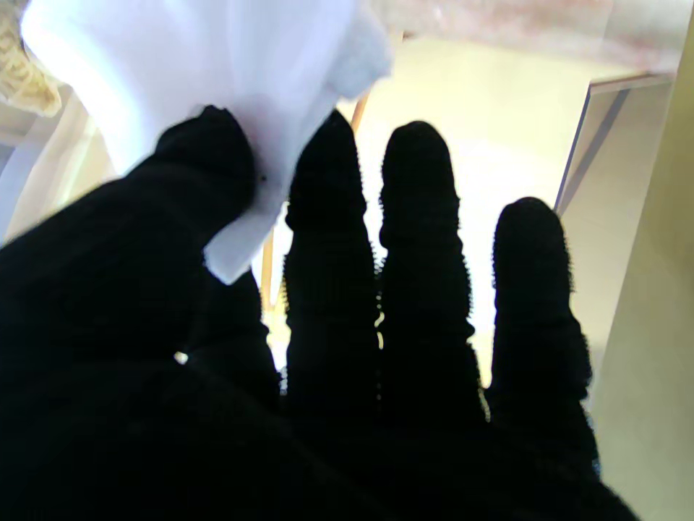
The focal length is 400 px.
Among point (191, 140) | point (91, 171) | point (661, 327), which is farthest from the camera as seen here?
point (91, 171)

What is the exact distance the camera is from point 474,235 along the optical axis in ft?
1.623

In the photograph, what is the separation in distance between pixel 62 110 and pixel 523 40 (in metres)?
0.621

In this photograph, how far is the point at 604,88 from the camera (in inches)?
16.28

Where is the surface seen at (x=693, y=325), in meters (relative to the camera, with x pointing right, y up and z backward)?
(0.112, -0.021, -0.132)

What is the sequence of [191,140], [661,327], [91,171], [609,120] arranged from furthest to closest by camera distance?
1. [91,171]
2. [609,120]
3. [661,327]
4. [191,140]

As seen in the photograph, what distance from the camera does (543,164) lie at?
0.452m

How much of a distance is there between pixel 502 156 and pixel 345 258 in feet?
1.357

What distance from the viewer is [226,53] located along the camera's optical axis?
0.335 ft

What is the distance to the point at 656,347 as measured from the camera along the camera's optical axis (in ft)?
0.474

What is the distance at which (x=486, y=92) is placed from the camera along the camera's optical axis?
17.55 inches

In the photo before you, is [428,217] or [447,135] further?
[447,135]

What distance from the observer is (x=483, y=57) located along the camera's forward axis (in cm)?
43.6

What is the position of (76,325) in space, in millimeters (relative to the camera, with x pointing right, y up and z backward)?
(-38, -9, -54)

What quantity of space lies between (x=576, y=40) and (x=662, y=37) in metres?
0.064

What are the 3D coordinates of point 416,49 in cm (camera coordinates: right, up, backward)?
(7.9, 24.2, -45.3)

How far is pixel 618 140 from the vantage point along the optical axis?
0.424 m

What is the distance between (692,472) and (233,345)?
0.144 m

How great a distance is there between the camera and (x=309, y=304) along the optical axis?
0.347 feet

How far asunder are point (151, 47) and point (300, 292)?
0.257ft

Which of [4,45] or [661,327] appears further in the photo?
[4,45]

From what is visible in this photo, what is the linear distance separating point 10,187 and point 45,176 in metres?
0.049
